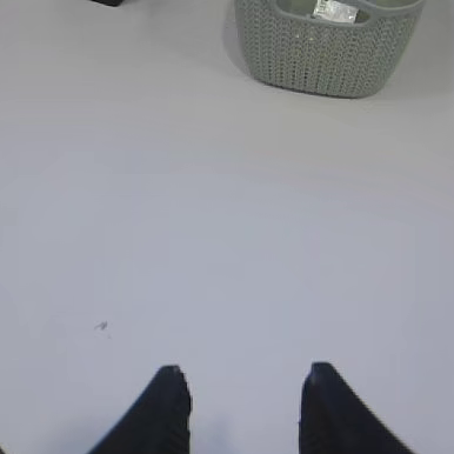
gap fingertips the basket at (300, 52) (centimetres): 39
